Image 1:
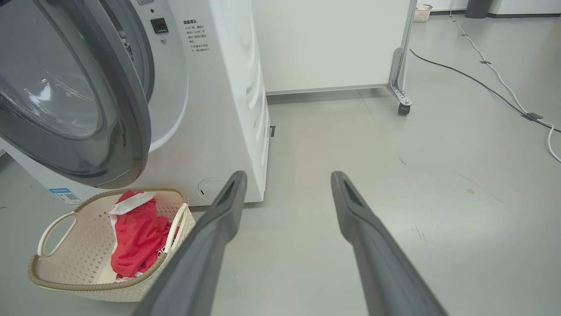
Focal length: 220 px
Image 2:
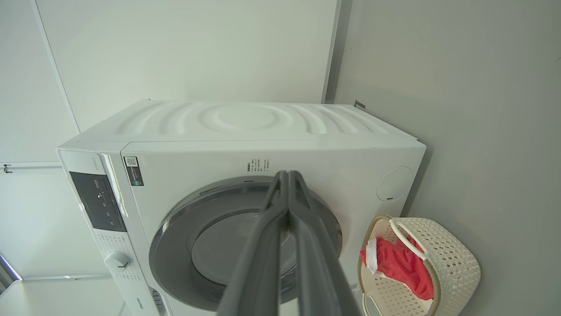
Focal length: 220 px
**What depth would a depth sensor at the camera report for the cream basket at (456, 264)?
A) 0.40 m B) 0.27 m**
A) 0.40 m

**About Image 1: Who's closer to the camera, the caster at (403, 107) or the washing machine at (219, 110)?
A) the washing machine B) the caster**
A) the washing machine

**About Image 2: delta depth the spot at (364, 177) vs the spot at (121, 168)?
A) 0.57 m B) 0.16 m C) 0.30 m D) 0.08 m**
D) 0.08 m

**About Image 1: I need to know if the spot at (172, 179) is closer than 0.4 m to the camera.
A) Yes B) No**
B) No

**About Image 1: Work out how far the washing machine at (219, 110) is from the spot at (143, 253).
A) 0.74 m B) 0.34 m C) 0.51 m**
B) 0.34 m

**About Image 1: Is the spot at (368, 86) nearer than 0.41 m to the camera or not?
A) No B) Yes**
A) No

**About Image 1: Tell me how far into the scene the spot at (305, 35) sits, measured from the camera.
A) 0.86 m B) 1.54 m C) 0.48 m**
A) 0.86 m

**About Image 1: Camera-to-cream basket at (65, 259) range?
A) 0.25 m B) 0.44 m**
B) 0.44 m

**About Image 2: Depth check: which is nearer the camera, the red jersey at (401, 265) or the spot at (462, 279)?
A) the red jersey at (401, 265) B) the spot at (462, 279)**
B) the spot at (462, 279)

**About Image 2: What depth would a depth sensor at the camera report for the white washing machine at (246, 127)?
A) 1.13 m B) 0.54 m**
B) 0.54 m

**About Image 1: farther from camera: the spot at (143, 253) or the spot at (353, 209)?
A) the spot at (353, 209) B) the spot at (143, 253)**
B) the spot at (143, 253)

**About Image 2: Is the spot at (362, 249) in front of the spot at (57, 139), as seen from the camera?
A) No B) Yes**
B) Yes

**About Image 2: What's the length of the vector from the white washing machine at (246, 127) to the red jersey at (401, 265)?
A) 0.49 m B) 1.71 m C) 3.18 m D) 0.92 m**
A) 0.49 m

